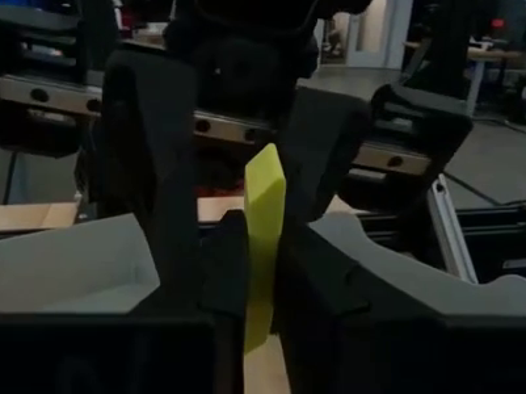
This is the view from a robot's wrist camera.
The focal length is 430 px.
[request] Determine, in the wrist camera frame, whether the TCP must shift up or down to point straight at the small yellow eraser at x=265, y=185.
[reply] Up
